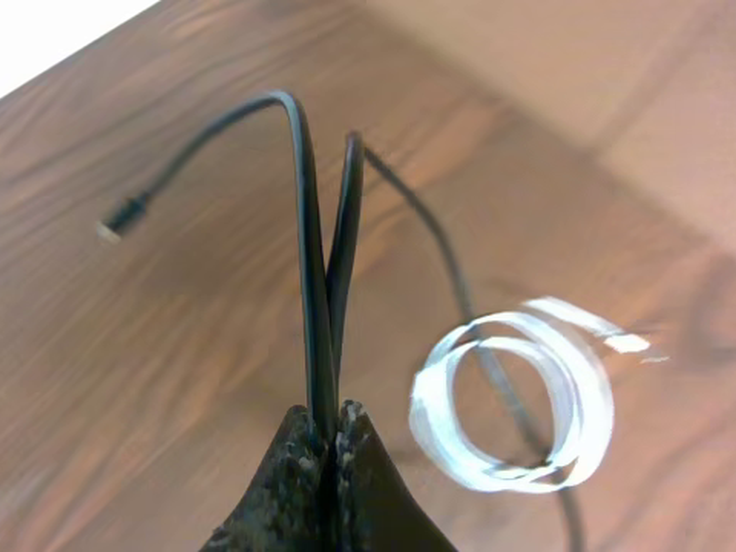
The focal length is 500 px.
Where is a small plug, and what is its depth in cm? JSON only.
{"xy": [114, 227], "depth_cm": 39.6}
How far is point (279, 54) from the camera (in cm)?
46.8
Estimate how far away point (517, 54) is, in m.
0.412
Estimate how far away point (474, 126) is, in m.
0.427
